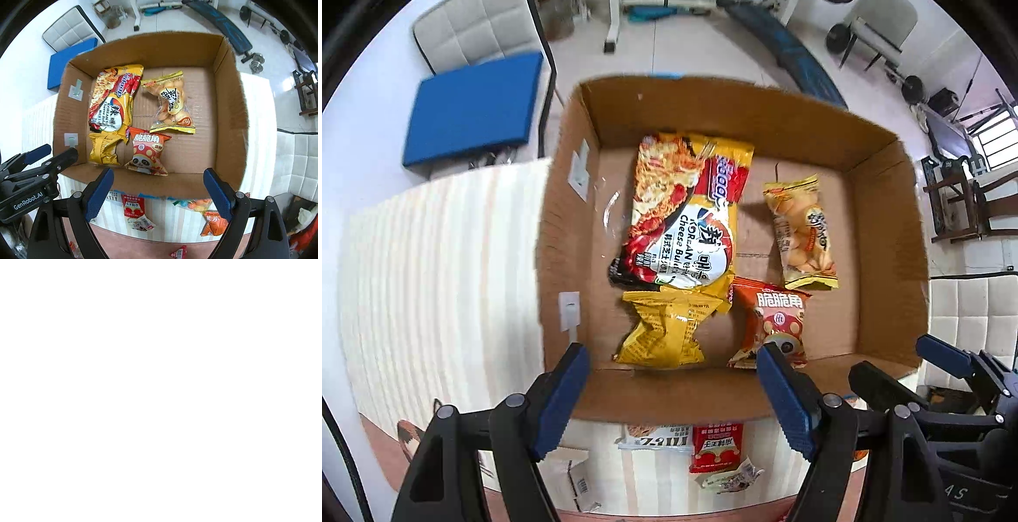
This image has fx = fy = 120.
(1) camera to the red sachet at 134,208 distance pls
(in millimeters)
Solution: 257
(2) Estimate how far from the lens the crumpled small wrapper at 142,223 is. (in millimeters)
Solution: 231
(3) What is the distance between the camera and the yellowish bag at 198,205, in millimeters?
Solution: 215
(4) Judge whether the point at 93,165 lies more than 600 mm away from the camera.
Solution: Nope
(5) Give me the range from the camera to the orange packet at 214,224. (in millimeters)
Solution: 207
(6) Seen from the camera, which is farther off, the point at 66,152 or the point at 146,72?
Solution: point at 146,72
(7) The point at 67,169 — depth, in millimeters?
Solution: 200
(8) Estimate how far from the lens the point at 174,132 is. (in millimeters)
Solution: 243
